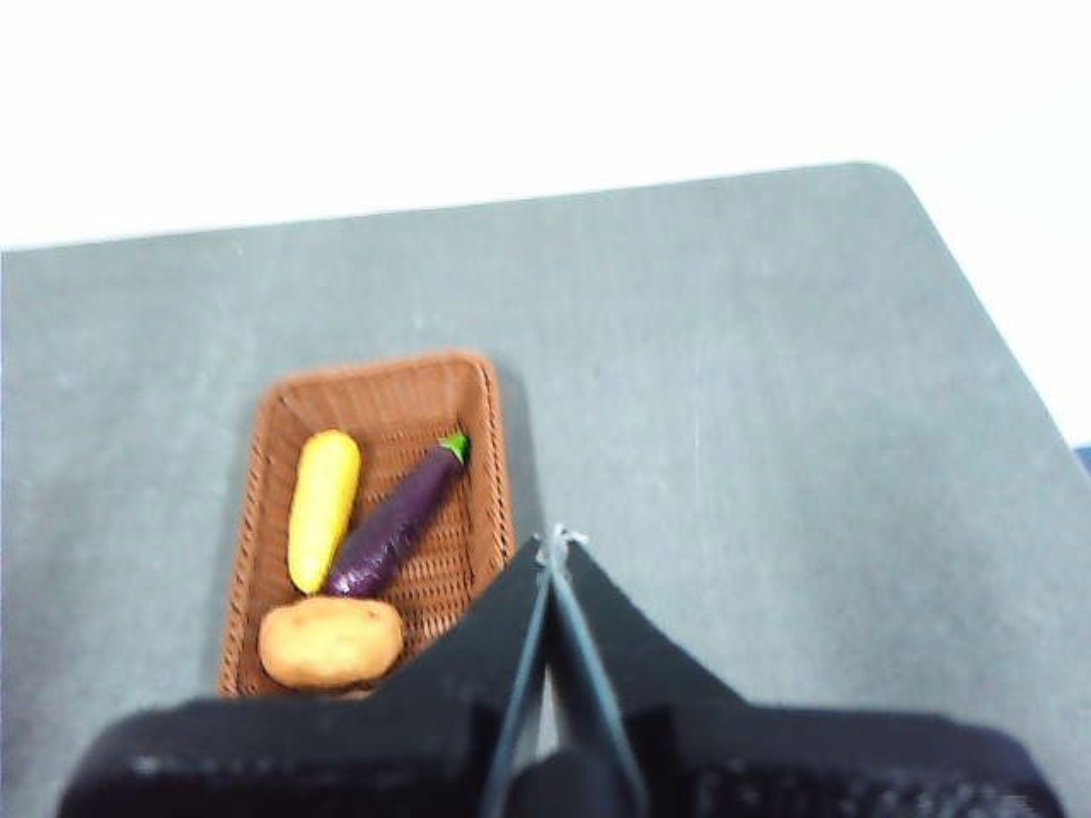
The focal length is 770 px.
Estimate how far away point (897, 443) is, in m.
0.64
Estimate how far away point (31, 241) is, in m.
0.85
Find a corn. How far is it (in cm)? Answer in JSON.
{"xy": [321, 508], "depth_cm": 56.1}
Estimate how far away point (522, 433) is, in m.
0.66
